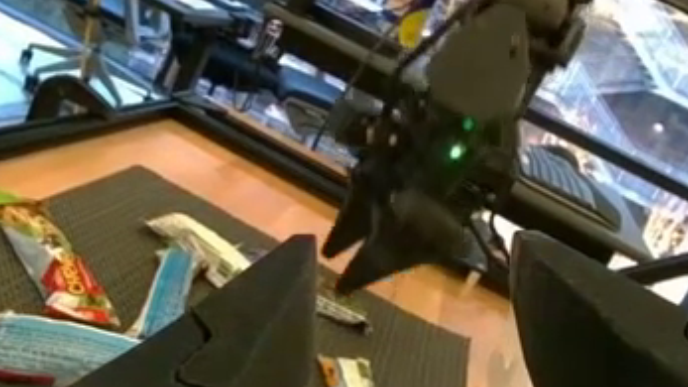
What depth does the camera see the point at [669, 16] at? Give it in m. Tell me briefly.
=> 2.94 m from the camera.
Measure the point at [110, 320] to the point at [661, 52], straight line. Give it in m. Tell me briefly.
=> Around 3.16 m, point to point.
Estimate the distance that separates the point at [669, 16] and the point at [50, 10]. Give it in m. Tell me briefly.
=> Just about 2.97 m.
